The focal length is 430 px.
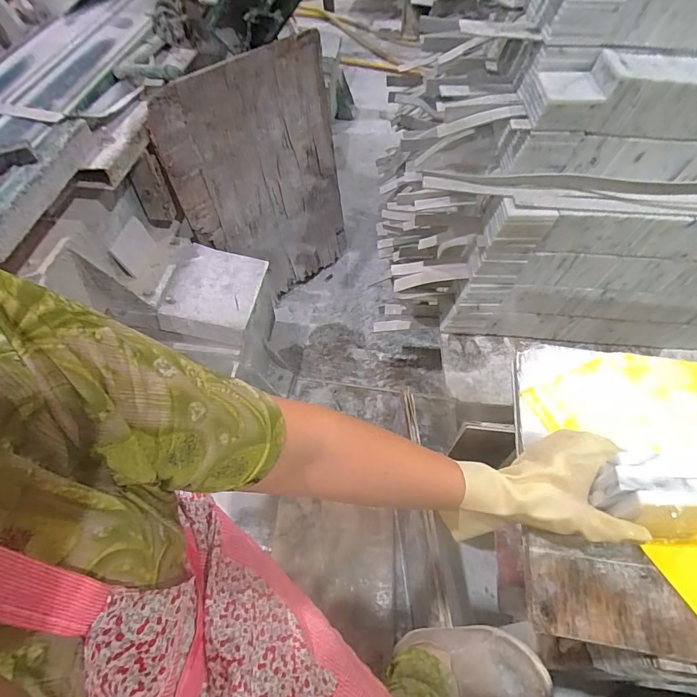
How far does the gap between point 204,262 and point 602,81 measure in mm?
1003

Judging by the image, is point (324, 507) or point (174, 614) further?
point (324, 507)

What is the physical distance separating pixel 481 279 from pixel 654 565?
2.427ft

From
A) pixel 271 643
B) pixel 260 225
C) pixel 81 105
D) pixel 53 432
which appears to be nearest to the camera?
pixel 53 432

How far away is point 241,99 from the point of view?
1116 millimetres

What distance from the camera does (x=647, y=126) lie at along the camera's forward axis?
828 millimetres

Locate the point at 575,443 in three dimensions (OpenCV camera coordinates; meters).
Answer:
(0.208, 0.087, 0.391)

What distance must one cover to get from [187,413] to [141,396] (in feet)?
0.095

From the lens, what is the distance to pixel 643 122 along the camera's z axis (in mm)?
823

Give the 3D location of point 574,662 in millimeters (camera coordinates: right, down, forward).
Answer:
(264, 367, 500)

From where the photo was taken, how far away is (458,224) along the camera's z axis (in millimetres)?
1059

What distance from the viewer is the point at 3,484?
0.588 ft

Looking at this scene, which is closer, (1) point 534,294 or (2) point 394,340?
(1) point 534,294

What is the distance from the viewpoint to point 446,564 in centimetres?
110.2

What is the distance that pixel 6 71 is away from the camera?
1.043m

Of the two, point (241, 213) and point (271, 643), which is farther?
point (241, 213)

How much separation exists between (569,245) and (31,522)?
1019 millimetres

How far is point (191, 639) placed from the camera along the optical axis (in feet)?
1.144

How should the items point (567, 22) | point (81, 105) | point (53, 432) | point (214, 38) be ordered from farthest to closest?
point (214, 38) → point (81, 105) → point (567, 22) → point (53, 432)

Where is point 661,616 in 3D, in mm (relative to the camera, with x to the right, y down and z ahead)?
(266, 228, 363)

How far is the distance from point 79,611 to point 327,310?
1.431 meters

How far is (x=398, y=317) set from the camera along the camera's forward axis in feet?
4.242

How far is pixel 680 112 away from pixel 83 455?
1080 millimetres
